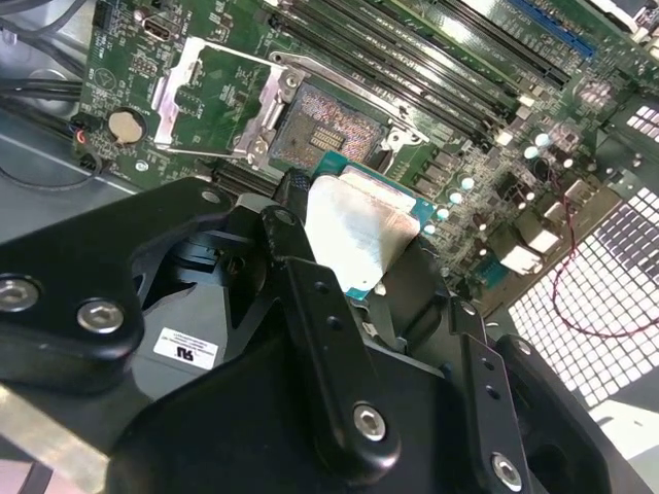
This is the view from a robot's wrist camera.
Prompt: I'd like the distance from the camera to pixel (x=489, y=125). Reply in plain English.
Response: It's 239 mm away.

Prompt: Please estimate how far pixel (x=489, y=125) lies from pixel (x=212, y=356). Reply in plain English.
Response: Approximately 203 mm.

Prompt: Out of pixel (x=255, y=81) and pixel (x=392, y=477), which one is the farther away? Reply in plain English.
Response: I'd go with pixel (x=255, y=81).

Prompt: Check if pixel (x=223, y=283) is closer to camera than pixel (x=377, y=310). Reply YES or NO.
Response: YES.

